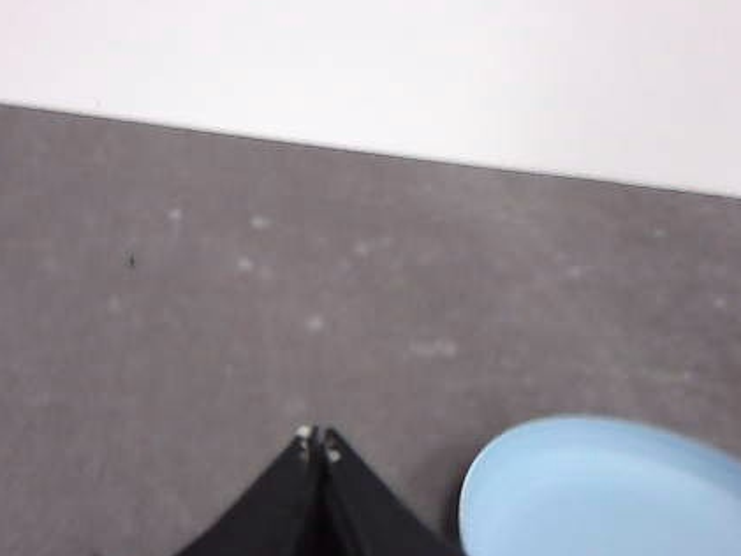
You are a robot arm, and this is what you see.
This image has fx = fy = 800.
Question: Give me the side offset to the light-blue plate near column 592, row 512, measured from the fingertips.
(1) 5.4 inches left
(2) 5.4 inches right
Answer: (2) 5.4 inches right

Question: What vertical correction in the tool frame aligns the tool tip with the light-blue plate?
(1) 6.7 inches down
(2) 6.7 inches up
Answer: (1) 6.7 inches down

Question: How far is the light-blue plate in front of your fingers, counting only the gripper's forward direction?
(1) 8.7 inches
(2) 25.0 inches
(3) 14.8 inches
Answer: (1) 8.7 inches

